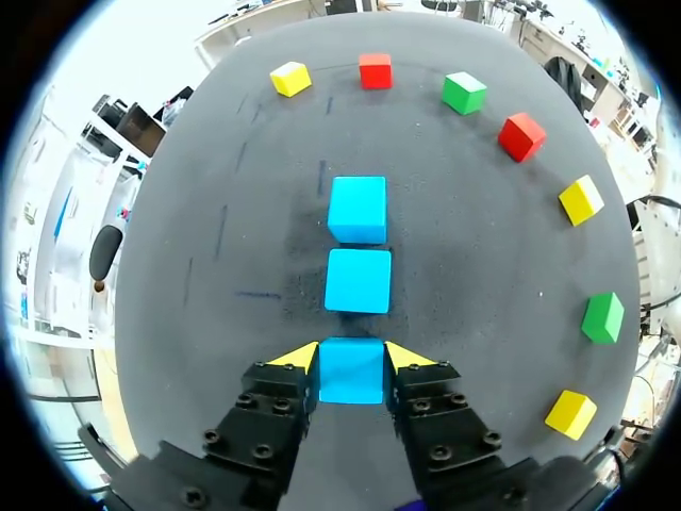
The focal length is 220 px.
The 3D distance between point 499,229 and the end cube at 351,373 comes to thirteen centimetres.
Point 417,393 sits six centimetres from the camera.
Between the end cube at 351,373 and point 499,229, the object deeper in the scene is point 499,229.
Seen from the camera, point 206,363 lies at a depth of thirteen centimetres.
Point 351,320 appears at a camera distance of thirteen centimetres.
In camera coordinates, point 513,224 has a depth of thirteen centimetres.
The estimated depth of point 387,193 from the camera is fifteen centimetres.
The distance from the camera to point 232,103 comes out to twenty-one centimetres.
